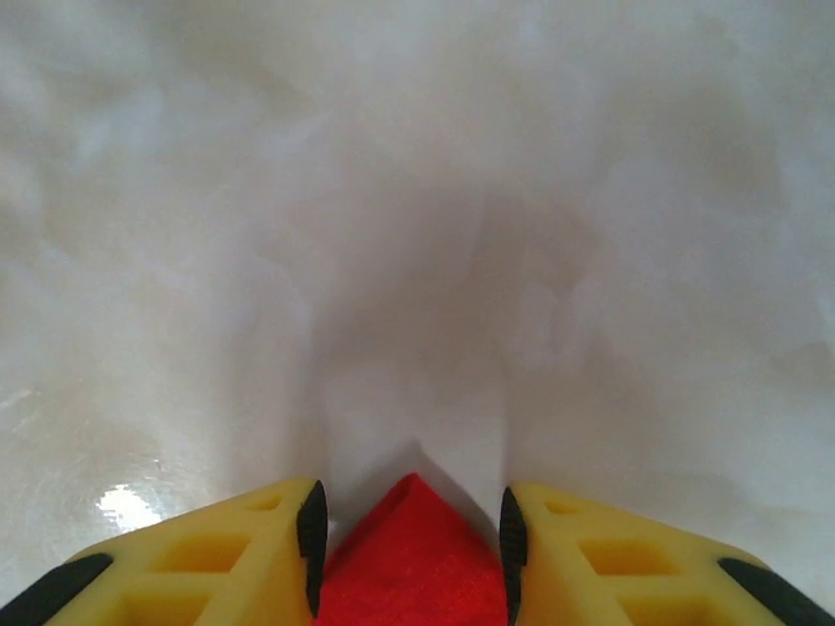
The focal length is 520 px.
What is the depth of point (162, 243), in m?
0.091
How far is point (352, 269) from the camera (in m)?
0.090
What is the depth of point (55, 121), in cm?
8.9
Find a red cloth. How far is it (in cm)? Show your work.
Pixel: (412, 566)
Endpoints: (335, 550), (489, 550)
Size in the image = 489 − 335 = 154 px
Actual size ≈ 2.9 cm
Depth = focal length × actual size ÷ size in the image = 520 × 2.9 ÷ 154 = 9.8 cm
